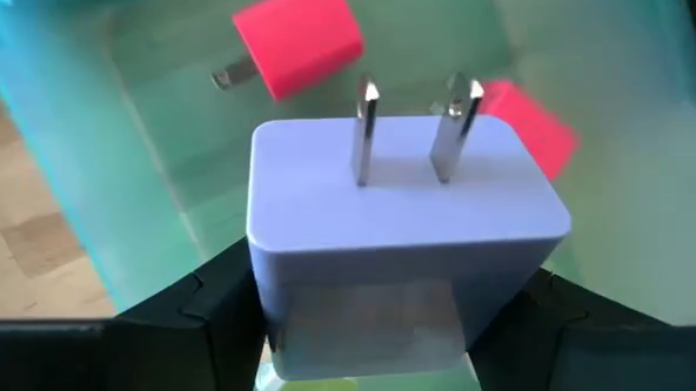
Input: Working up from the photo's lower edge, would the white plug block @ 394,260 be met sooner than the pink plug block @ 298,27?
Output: Yes
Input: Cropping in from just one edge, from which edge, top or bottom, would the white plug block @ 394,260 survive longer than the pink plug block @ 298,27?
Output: Top
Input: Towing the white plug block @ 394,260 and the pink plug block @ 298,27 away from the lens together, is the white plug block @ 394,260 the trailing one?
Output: Yes
